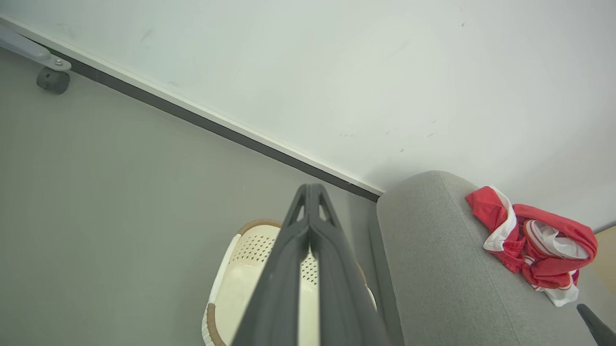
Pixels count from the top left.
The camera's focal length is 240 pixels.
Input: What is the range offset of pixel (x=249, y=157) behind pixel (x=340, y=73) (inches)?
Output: 5.8in
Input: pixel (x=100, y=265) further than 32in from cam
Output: nope
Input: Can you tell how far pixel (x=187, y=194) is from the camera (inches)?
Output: 21.9in
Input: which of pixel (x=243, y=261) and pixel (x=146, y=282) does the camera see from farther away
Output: pixel (x=243, y=261)
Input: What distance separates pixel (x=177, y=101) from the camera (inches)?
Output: 24.4in
